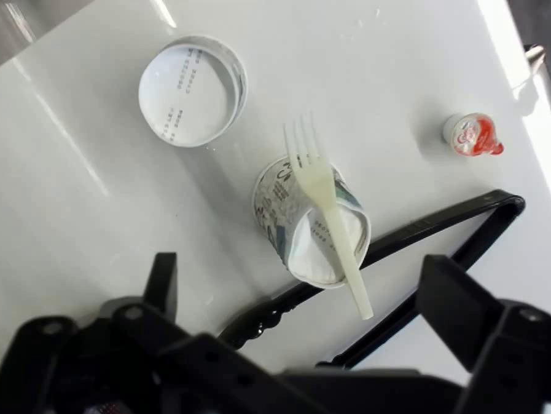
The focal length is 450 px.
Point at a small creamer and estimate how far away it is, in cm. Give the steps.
Position in the image: (473, 134)
Edges: (471, 113), (473, 156)
Size in the image = √((473 - 471)² + (156 - 113)²) = 43 px
Real size ≈ 3.5 cm
Distance = focal length × real size / size in the image = 450 × 3.5 / 43 = 36.6 cm
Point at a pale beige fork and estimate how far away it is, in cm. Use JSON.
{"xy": [338, 237], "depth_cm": 30.0}
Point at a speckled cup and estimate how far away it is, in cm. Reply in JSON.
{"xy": [276, 205], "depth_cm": 34.5}
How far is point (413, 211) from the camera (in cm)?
41.2
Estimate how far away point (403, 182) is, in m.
0.40
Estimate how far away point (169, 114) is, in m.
0.28
